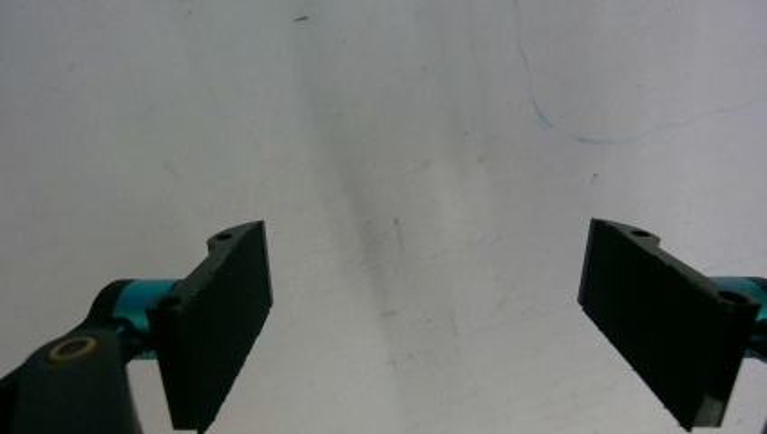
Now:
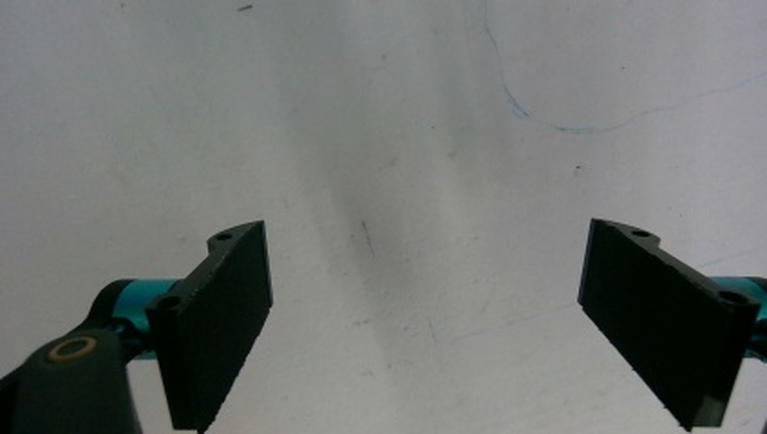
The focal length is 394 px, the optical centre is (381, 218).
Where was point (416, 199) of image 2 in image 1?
[446, 200]
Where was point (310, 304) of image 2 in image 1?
[341, 295]
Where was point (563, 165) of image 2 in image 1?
[582, 173]
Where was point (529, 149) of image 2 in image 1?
[551, 157]
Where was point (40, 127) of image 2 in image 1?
[103, 121]
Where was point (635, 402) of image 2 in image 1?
[639, 397]
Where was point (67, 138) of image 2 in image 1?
[127, 132]
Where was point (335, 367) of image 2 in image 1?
[360, 356]
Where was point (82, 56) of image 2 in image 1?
[147, 57]
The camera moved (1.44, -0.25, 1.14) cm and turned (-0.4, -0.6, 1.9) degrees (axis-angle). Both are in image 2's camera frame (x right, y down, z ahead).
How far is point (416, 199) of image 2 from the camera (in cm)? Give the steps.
In image 1: (446, 200)
Lens distortion: small
With the camera's turn undone = (446, 200) rotated by (0.4, 0.6, -1.9) degrees = (450, 195)
Shift in x = 450 - 416 = 34 px
Pixels from centre = 450 - 381 = 69 px
Depth = (focal length * move right - pixels from centre * move ahead) / shift = (394 * 1.44 - 69 * 1.14) / 34 = (567.36 - 78.66) / 34 = 488.7 / 34 = 14.4 cm
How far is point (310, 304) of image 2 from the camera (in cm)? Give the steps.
In image 1: (341, 295)
Lens distortion: small
With the camera's turn undone = (341, 295) rotated by (0.4, 0.6, -1.9) degrees = (348, 293)
Shift in x = 348 - 310 = 38 px
Pixels from centre = 348 - 381 = -33 px
Depth = (focal length * move right - pixels from centre * move ahead) / shift = (394 * 1.44 - (-33) * 1.14) / 38 = (567.36 - (-37.62)) / 38 = 604.98 / 38 = 15.9 cm
